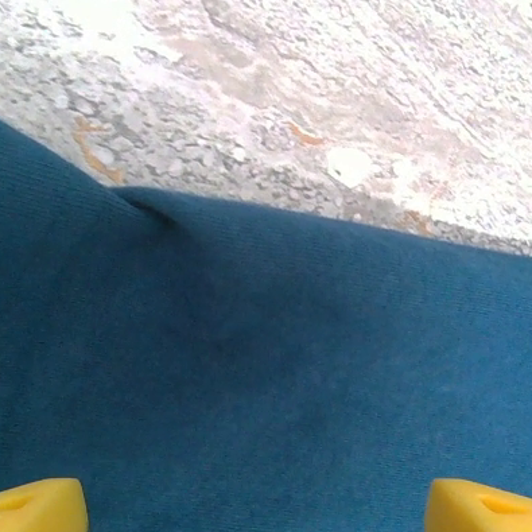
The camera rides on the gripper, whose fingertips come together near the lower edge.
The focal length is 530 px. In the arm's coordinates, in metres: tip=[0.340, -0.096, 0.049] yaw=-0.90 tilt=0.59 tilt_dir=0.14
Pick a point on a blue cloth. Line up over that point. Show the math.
Blue cloth: at (257, 380)
Spot straight below the gripper: (217, 473)
Offset right in the picture ≈ 0.010 m
Offset up in the picture ≈ 0.020 m
Picture right, in the arm's axes = (cos(yaw), sin(yaw)) = (cos(-0.90), sin(-0.90)) = (0.622, -0.783)
Picture up, in the arm's axes = (-sin(yaw), cos(yaw)) = (0.783, 0.622)
Move = offset right × picture right + offset up × picture up = 0.010 × (0.622, -0.783) + 0.020 × (0.783, 0.622) = (0.022, 0.005) m
New position = tip + move = (0.340, -0.096) + (0.022, 0.005) = (0.362, -0.091) m
Distance to move = √(0.022² + 0.005²) = 0.023 m
Lined up before moving (within 0.02 m)? 0.023 ≥ 0.02, so no
